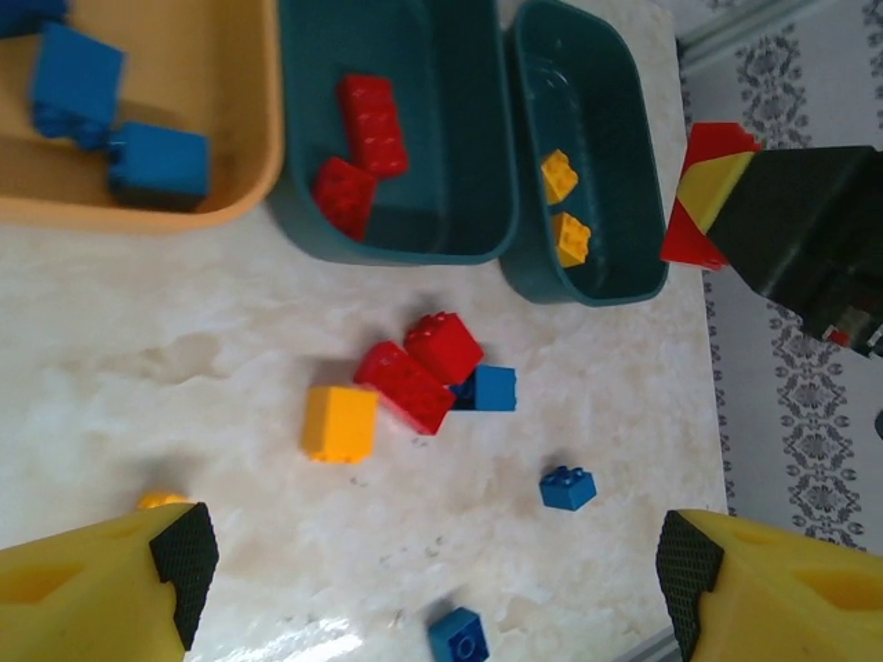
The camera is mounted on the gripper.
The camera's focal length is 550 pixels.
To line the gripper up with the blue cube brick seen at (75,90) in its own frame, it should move 16.3 cm to the left and 6.5 cm up.
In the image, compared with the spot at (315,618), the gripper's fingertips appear higher.
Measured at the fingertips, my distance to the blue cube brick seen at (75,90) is 26.2 cm.
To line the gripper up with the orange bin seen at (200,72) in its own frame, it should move 13.6 cm to the left and 7.2 cm up.
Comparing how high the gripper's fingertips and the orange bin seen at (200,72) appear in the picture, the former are lower.
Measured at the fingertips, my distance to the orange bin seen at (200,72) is 31.4 cm.
